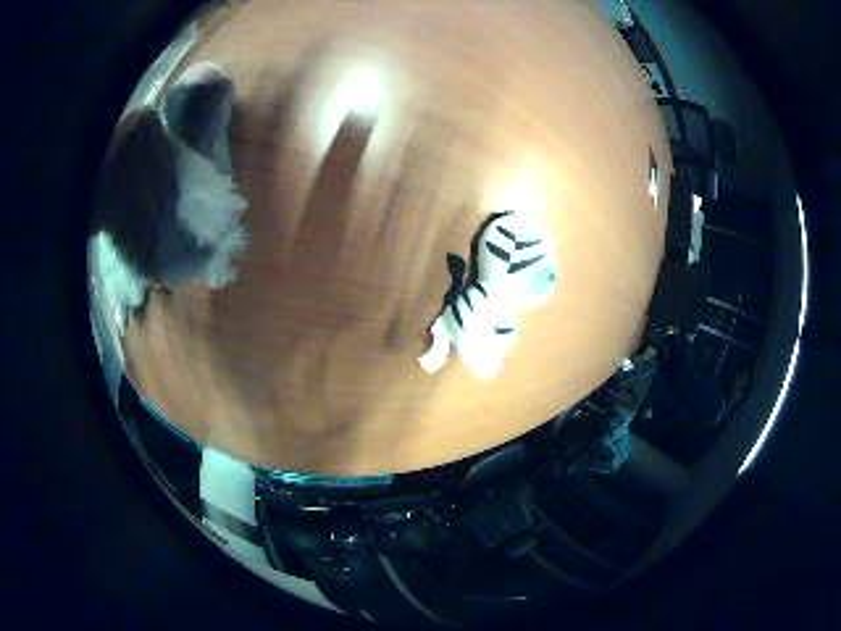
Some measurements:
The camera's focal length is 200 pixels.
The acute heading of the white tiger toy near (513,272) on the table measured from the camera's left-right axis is 62°.
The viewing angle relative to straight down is 33°.
